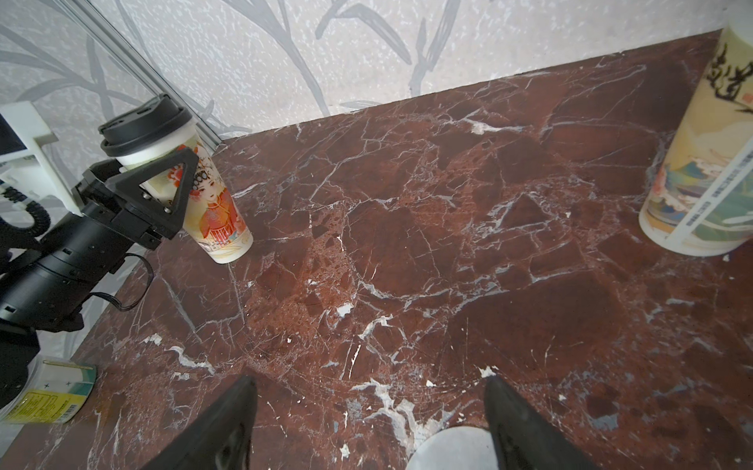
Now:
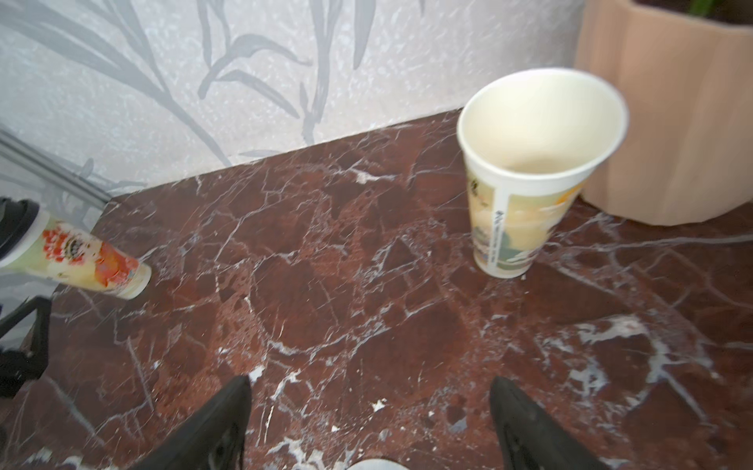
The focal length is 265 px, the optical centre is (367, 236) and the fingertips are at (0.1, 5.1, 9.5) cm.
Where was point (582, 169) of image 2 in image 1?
out of view
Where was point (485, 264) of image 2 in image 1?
[663, 235]
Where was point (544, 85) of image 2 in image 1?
out of view
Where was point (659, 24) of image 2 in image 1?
out of view
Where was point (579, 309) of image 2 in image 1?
out of view
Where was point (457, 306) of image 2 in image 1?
[609, 280]
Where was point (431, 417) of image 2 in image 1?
[562, 402]
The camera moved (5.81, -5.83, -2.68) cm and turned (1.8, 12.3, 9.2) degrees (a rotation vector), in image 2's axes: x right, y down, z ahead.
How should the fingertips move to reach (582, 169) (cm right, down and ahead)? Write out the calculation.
Match in image 1: out of view, so can't triangulate
Estimated depth ≈ 14.3 cm
Right of the camera ≈ 11.6 cm
Down from the camera ≈ -3.4 cm
From the fingertips = (right, down, depth) - fingertips = (11.6, -3.4, 14.3) - (0.1, 5.1, 9.5) = (11.5, -8.5, 4.8) cm
Would closing now pinch that exact spot? no
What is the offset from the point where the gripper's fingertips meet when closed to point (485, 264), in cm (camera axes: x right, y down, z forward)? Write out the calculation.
Match in image 1: (663, 235)
Lens distortion: small
With the camera's turn undone = (663, 235) rotated by (-1.8, -12.3, -9.2) degrees = (556, 208)
Shift in x = 556 - 485 = 71 px
Pixels from centre = 556 - 367 = 189 px
Depth = (focal length * move right - pixels from centre * move ahead) / shift = (265 * 5.81 - 189 * (-2.68)) / 71 = (1539.65 - (-506.52)) / 71 = 2046.17 / 71 = 28.8 cm
Right of the camera ≈ 12.9 cm
Down from the camera ≈ 2.8 cm
From the fingertips = (right, down, depth) - fingertips = (12.9, 2.8, 28.8) - (0.1, 5.1, 9.5) = (12.8, -2.3, 19.3) cm
Would closing now pinch that exact spot? no
